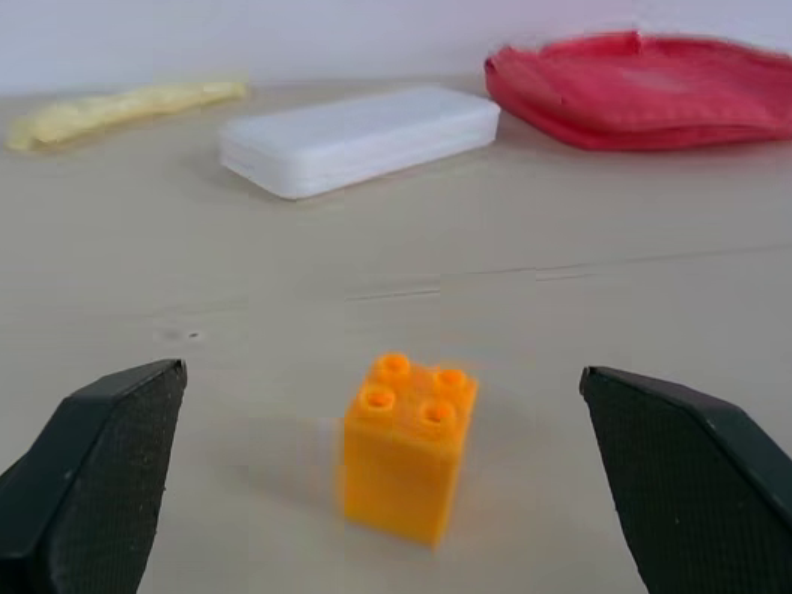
Q: How long is it, the orange cube located at [406, 448]? [cm] Round it. Write numbers in words.
A: five centimetres
Q: How far should the jaws open to grab the orange cube located at [406, 448]? [cm] Round it. Write numbers in words.
A: three centimetres
